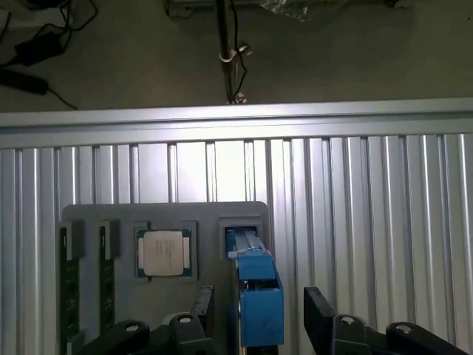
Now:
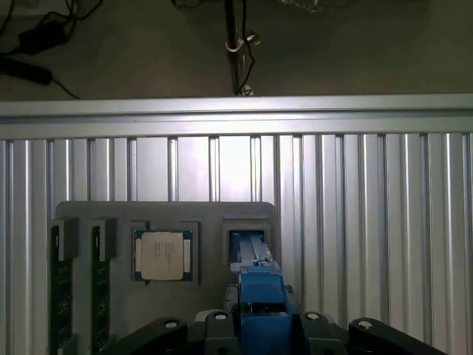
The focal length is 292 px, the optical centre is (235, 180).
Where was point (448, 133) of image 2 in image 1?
[424, 135]
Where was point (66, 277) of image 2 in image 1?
[74, 276]
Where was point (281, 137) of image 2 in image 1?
[272, 141]
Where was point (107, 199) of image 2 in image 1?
[111, 202]
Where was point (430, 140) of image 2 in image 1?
[408, 142]
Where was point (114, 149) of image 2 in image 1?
[117, 155]
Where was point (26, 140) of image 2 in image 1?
[35, 148]
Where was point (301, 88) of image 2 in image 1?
[293, 94]
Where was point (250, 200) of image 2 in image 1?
[245, 199]
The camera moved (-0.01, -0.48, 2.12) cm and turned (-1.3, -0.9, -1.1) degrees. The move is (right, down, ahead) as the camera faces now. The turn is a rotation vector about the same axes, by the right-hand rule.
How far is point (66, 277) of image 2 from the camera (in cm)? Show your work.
In image 1: (74, 276)
Lens distortion: small
Without the rotation = (74, 276) rotated by (1.3, 0.9, 1.1) degrees = (79, 265)
Shift in x = 79 − 66 = 13 px
Pixels from centre = 79 − 235 = -156 px
Depth = (focal length × move right − pixels from centre × move ahead) / shift = (292 × (-0.01) − (-156) × 2.12) / 13 = (-2.92 − (-330.72)) / 13 = 327.8 / 13 = 25.2 cm
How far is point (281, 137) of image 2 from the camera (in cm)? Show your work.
In image 1: (272, 141)
Lens distortion: small
Without the rotation = (272, 141) rotated by (1.3, 0.9, 1.1) degrees = (278, 135)
Shift in x = 278 − 281 = -3 px, too small to triangulate
Depth by eye ≈ 27.6 cm
